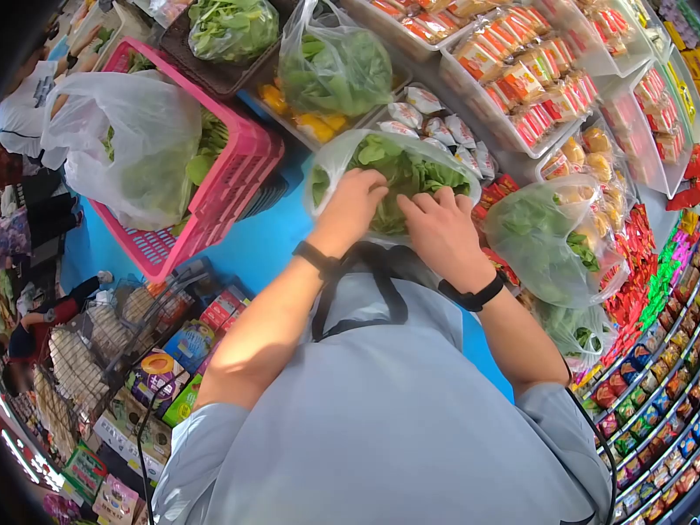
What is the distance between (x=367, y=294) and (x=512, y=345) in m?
0.26

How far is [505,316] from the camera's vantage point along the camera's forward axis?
33.3cm

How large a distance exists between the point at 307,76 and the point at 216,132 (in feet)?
1.07

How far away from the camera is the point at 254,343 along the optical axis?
330 millimetres

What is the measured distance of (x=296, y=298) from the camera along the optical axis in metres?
0.36

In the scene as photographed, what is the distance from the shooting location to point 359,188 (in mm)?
382

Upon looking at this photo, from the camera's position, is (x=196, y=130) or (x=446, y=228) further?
(x=196, y=130)

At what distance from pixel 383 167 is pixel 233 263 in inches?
52.89

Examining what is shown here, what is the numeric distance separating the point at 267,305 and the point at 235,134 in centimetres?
30.3

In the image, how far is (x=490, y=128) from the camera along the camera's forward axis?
500 millimetres

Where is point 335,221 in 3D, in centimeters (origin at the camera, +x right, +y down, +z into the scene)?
(-2.0, -5.8, 37.8)

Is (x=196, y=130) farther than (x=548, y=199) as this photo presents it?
Yes

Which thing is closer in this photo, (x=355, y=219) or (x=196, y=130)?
(x=355, y=219)

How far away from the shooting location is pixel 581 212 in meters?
0.29

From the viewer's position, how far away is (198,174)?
1.738 feet

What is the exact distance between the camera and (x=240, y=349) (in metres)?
0.33

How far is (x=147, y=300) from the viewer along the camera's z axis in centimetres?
121.9

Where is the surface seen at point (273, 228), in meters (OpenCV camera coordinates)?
(-0.492, -0.221, 1.682)

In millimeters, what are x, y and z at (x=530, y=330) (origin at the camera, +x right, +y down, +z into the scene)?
(264, 101, 322)

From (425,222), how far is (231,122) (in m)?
0.38

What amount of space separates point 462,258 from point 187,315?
172.2cm
